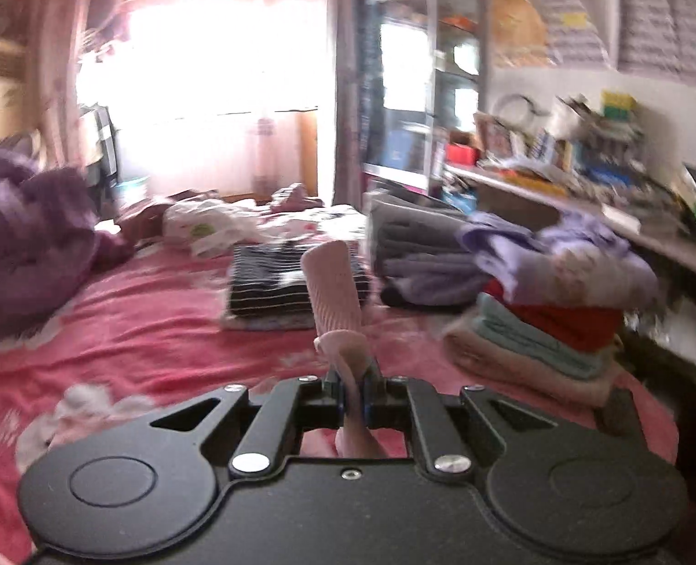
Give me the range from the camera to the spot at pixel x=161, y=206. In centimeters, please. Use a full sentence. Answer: Seen from the camera, the spot at pixel x=161, y=206 lies at a depth of 78.4 centimeters.
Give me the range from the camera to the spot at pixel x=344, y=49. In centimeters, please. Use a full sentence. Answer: Seen from the camera, the spot at pixel x=344, y=49 lies at a depth of 180.7 centimeters.
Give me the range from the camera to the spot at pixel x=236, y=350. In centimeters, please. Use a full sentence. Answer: Seen from the camera, the spot at pixel x=236, y=350 lies at a depth of 41.3 centimeters.
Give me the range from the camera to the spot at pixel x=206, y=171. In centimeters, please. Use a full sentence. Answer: Seen from the camera, the spot at pixel x=206, y=171 lies at a depth of 300.9 centimeters.
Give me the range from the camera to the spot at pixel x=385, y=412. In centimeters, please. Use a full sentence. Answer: Seen from the camera, the spot at pixel x=385, y=412 lies at a depth of 9.5 centimeters.
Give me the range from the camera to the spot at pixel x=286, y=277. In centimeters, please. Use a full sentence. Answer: Seen from the camera, the spot at pixel x=286, y=277 lies at a depth of 46.3 centimeters.
